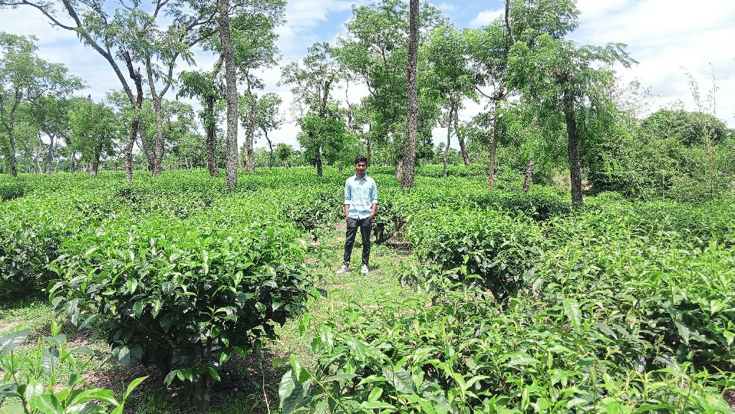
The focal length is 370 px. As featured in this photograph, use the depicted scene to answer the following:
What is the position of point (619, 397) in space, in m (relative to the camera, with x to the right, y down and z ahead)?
(0.90, 0.68, 1.31)

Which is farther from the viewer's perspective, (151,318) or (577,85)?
(577,85)

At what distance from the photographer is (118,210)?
671 centimetres

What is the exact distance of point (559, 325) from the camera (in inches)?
83.4

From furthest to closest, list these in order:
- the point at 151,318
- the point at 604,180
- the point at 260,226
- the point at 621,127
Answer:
the point at 604,180, the point at 621,127, the point at 260,226, the point at 151,318

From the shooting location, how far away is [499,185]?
2091 cm

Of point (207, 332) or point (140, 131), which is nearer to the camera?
point (207, 332)

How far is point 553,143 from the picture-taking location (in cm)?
1073

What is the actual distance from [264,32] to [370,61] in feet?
22.1

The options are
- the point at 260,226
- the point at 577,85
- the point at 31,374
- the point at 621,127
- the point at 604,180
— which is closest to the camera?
the point at 31,374

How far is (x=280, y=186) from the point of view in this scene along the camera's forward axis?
40.8ft

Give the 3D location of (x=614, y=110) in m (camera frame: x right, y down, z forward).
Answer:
(6.43, -2.52, 9.55)

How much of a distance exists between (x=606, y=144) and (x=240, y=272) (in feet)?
46.9

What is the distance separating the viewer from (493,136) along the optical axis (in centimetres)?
1725

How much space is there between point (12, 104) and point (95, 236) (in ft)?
134

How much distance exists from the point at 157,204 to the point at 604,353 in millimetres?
8208

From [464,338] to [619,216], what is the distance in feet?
18.7

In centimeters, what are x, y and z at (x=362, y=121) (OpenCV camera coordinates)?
(-41, -747, 3219)

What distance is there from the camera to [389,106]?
25.1 m

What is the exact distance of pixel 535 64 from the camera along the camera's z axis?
959 centimetres

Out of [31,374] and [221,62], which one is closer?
[31,374]

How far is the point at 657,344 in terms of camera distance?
6.76 feet

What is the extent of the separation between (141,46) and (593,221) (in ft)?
62.8
